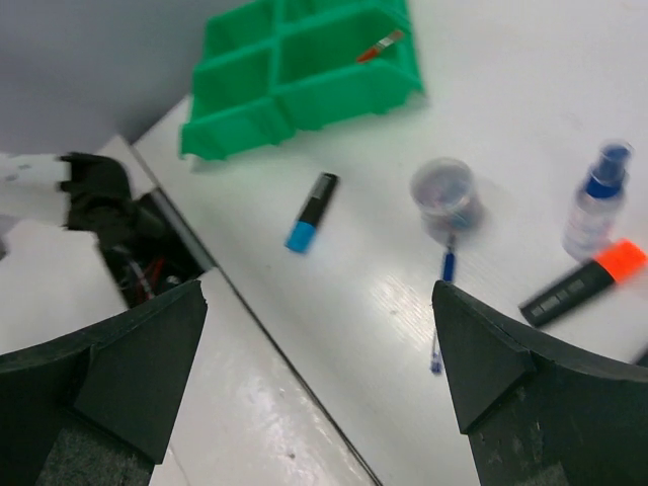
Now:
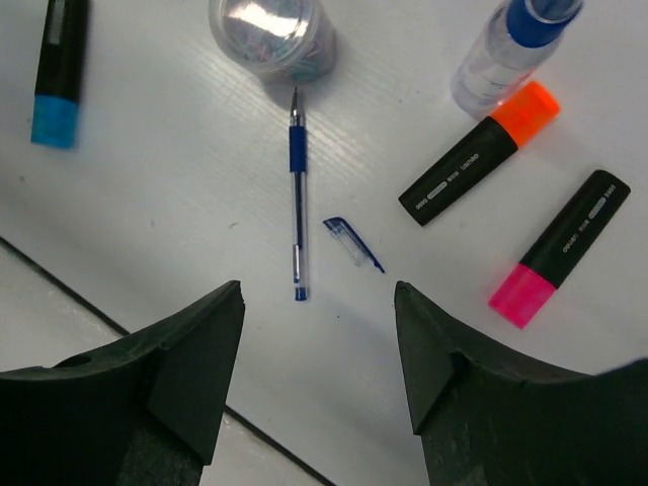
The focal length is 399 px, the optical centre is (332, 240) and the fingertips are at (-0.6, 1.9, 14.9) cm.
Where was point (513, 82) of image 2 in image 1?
[599, 228]
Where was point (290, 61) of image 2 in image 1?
[452, 209]
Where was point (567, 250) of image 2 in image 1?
out of view
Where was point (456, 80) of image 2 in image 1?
[563, 236]
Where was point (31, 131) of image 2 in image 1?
[286, 239]
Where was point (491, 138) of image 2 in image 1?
[593, 271]
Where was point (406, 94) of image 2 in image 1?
[528, 244]
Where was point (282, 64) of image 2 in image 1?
[447, 210]
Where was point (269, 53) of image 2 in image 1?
[440, 203]
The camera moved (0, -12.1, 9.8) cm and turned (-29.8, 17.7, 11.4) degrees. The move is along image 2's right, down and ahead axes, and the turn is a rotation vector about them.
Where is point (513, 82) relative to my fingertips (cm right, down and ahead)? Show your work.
Match in image 1: (599, 228)
Lens distortion: small
Corrected for the turn = (599, 228) rotated by (29.8, -17.7, -11.4) degrees = (449, -31)
Shift in y = -31 - 82 = -113 px
Pixels from centre = -31 - 240 = -271 px
Depth = (focal length · move down - pixels from centre · move ahead) / shift = (399 · (-12.1) - (-271) · 9.8) / (-113) = (-4827.9 - (-2655.8)) / (-113) = -2172.1 / (-113) = 19.2 cm
Right of the camera = (x - centre x) · depth / focal length = (513 - 332) · 19.2 / 399 = 8.7 cm
Down from the camera = (y - centre y) · depth / focal length = (82 - 240) · 19.2 / 399 = -7.6 cm
From the fingertips = (right, down, depth) - fingertips = (8.7, -7.6, 19.2) - (-0.6, 1.9, 14.9) = (9.3, -9.5, 4.3) cm
Would closing now pinch that exact spot? no
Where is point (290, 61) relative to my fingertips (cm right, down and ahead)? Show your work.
Match in image 1: (452, 209)
Lens distortion: small
Corrected for the turn = (452, 209) rotated by (29.8, -17.7, -11.4) degrees = (301, -41)
Shift in y = -41 - 61 = -102 px
Pixels from centre = -41 - 240 = -281 px
Depth = (focal length · move down - pixels from centre · move ahead) / shift = (399 · (-12.1) - (-281) · 9.8) / (-102) = (-4827.9 - (-2753.8)) / (-102) = -2074.1 / (-102) = 20.3 cm
Right of the camera = (x - centre x) · depth / focal length = (290 - 332) · 20.3 / 399 = -2.1 cm
Down from the camera = (y - centre y) · depth / focal length = (61 - 240) · 20.3 / 399 = -9.1 cm
From the fingertips = (right, down, depth) - fingertips = (-2.1, -9.1, 20.3) - (-0.6, 1.9, 14.9) = (-1.5, -11.0, 5.4) cm
Would closing now pinch that exact spot? no
